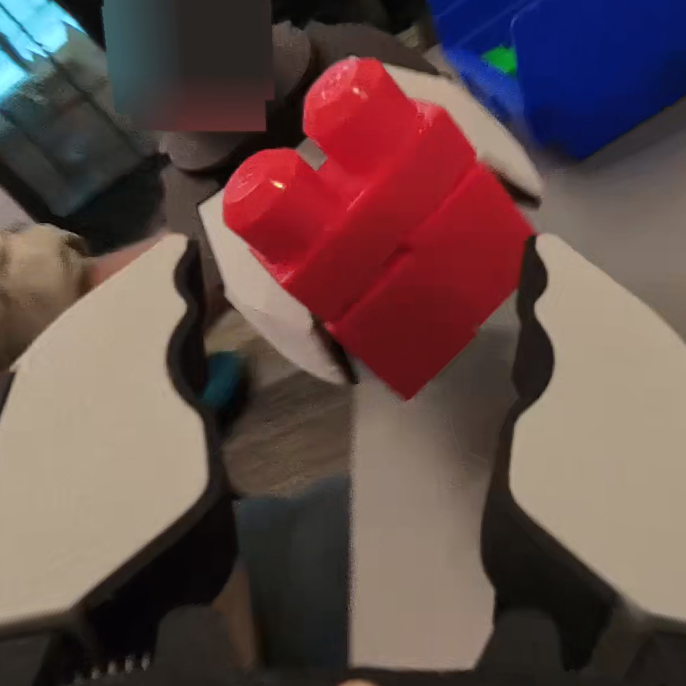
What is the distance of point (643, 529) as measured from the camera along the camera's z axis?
0.069 m

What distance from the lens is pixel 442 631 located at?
23.1 centimetres

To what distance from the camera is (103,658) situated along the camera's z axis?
6.9cm

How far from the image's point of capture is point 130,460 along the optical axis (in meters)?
0.078

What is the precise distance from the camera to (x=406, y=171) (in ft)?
0.531

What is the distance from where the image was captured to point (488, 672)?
58 mm

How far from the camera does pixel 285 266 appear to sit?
0.552ft

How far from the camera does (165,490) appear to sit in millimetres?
75
